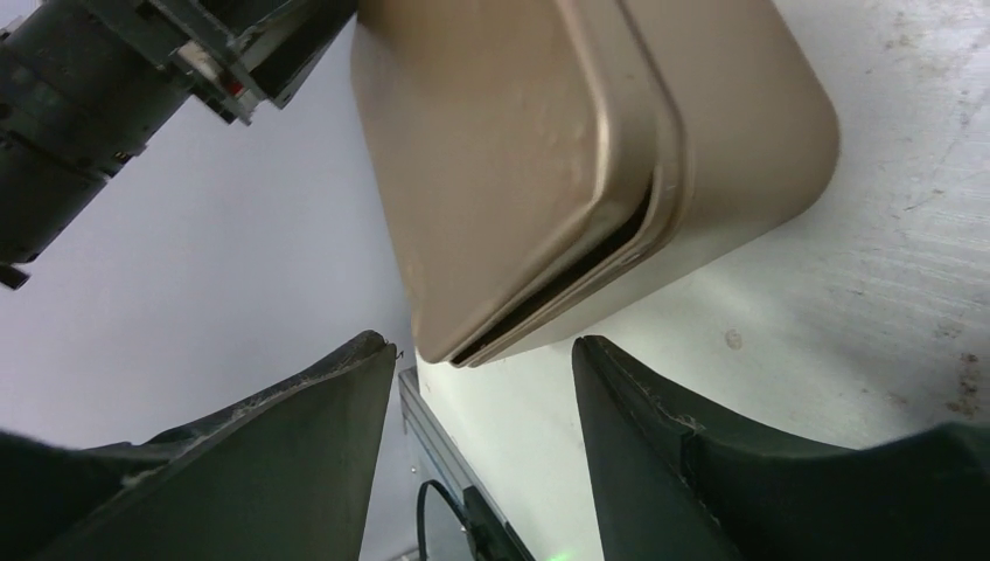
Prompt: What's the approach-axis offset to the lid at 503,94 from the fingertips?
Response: roughly 4.3 centimetres

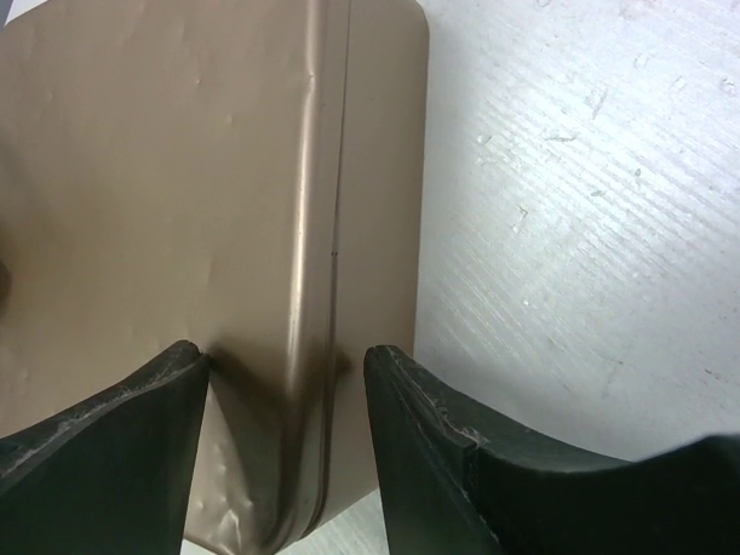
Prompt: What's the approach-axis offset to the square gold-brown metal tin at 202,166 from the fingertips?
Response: roughly 4.3 centimetres

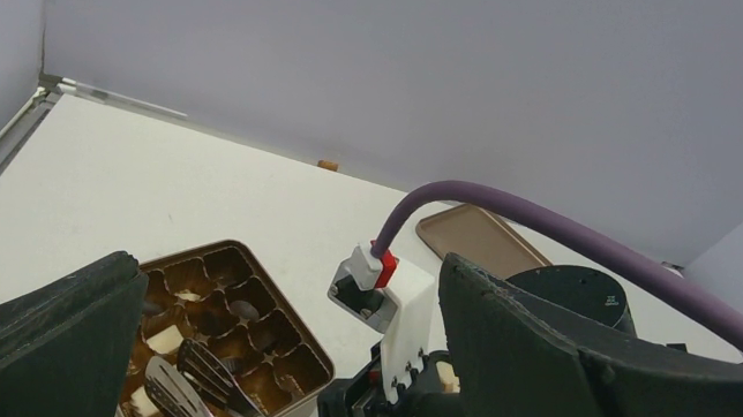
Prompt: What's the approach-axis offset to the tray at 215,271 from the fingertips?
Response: roughly 18.8 centimetres

